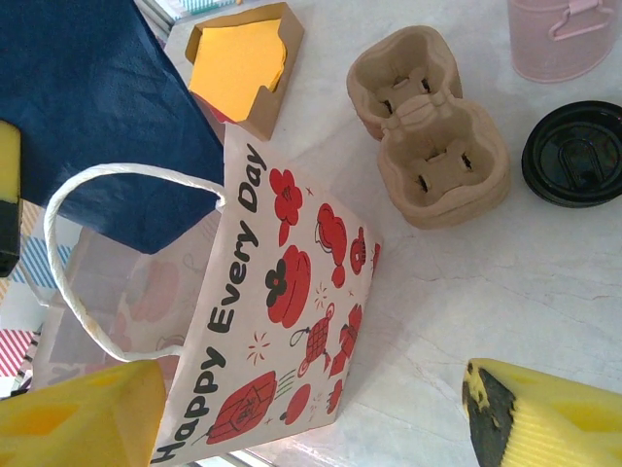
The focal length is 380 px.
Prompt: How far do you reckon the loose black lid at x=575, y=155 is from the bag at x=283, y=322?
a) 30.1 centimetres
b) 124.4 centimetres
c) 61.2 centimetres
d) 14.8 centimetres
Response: a)

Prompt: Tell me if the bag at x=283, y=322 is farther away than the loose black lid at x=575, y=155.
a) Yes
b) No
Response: b)

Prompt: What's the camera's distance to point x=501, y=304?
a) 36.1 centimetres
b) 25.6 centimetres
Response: a)

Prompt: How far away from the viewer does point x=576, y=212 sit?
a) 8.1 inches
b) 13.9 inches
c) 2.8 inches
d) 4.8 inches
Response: b)

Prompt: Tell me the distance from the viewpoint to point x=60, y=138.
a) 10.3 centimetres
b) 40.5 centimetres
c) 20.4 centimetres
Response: c)

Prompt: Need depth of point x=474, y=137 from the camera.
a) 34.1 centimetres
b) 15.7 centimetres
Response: a)

